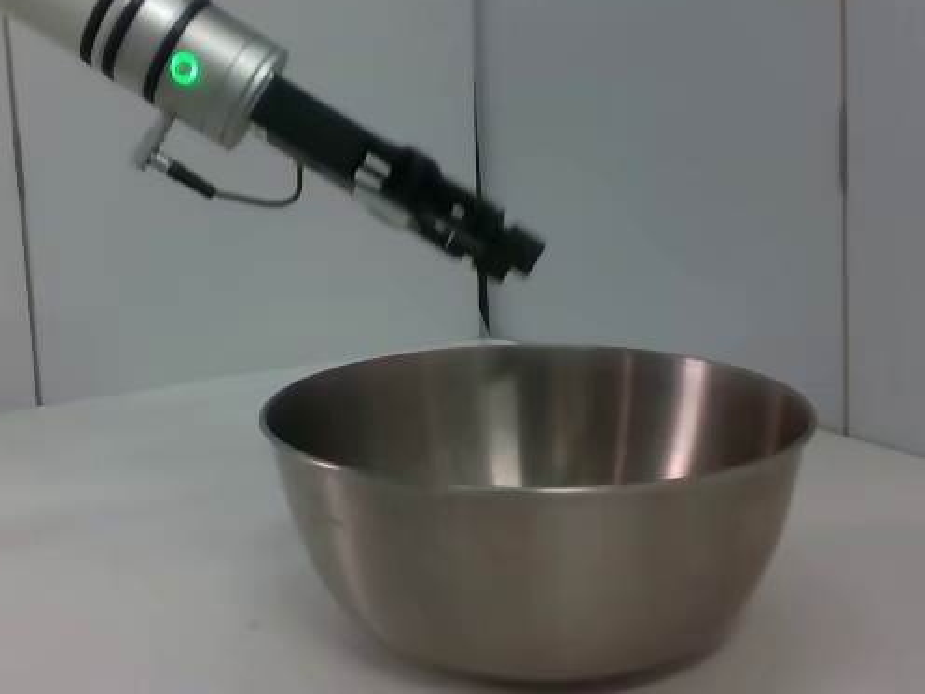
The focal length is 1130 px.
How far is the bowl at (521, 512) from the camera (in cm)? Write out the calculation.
Real span ≈ 17.8 cm
Opposite edges: (291, 509), (784, 518)
Apparent span = √((784 − 291)² + (518 − 509)²) = 493 px
Depth = focal length × real span / apparent span = 1130 × 17.8 / 493 = 40.8 cm
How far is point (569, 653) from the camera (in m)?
0.390
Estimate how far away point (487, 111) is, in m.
1.018
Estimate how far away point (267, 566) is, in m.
0.541
